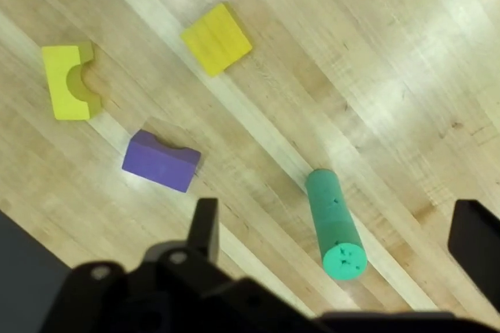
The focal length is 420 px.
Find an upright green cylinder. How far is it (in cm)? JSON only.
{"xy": [333, 209], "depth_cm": 40.9}
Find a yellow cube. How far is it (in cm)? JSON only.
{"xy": [217, 40], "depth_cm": 39.7}
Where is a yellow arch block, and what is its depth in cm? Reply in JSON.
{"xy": [64, 81], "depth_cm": 43.0}
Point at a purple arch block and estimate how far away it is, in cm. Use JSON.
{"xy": [161, 161], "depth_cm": 45.9}
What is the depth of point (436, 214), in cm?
51.6
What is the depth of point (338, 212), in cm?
40.4
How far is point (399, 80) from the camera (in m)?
0.46
